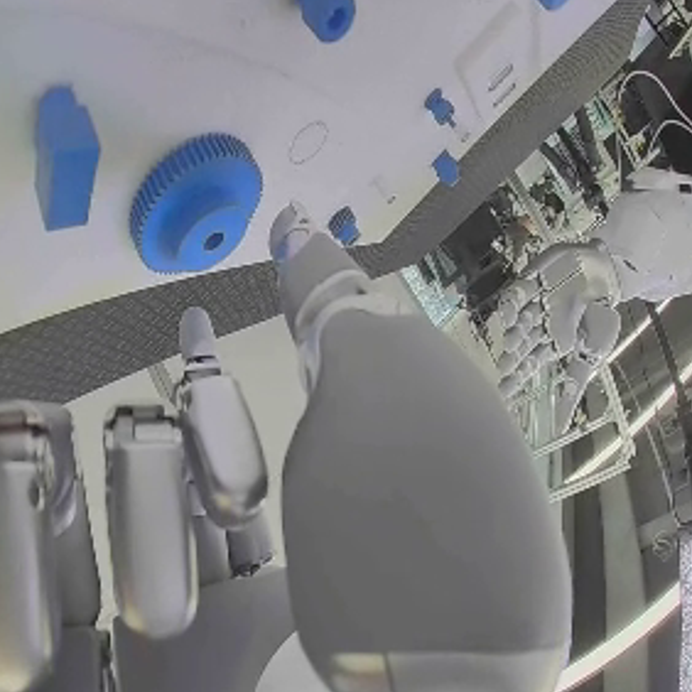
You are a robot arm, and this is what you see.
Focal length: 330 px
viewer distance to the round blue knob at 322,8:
0.074 m
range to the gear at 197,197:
0.116 m
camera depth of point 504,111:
0.309 m
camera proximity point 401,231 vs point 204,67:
point 204,67
